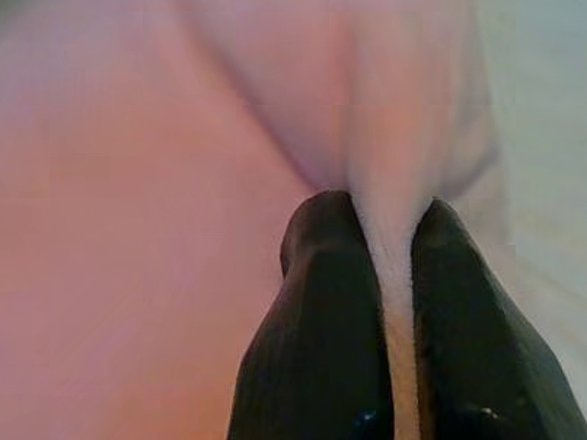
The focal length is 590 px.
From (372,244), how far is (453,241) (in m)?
0.010

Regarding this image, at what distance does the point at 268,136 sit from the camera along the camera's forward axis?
4.31 inches

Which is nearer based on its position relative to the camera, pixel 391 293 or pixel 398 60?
pixel 391 293

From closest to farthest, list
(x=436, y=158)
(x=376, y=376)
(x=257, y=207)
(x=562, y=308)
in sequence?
(x=376, y=376), (x=436, y=158), (x=257, y=207), (x=562, y=308)

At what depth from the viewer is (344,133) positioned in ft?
0.298

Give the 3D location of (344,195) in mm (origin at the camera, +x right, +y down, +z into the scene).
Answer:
(7, -3, 83)

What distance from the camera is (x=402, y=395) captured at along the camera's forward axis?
67 millimetres

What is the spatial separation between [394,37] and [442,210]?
0.034m

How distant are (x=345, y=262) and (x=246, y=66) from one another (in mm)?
54

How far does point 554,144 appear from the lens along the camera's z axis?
1.294 feet

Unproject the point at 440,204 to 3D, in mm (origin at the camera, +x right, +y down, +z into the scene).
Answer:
(20, -2, 81)

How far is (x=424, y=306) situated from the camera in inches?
2.69

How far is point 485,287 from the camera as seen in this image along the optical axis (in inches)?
2.72

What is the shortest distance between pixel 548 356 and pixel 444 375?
0.043ft

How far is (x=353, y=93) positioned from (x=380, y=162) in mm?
16

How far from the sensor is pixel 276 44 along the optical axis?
107 mm

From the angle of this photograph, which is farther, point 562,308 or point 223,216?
point 562,308

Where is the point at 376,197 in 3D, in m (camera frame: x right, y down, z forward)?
(0.011, -0.003, 0.081)

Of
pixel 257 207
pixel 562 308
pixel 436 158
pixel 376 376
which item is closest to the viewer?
pixel 376 376

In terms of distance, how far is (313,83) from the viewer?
0.100 meters

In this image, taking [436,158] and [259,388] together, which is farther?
[436,158]

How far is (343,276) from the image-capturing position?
0.234ft

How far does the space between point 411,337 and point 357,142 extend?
0.031 metres
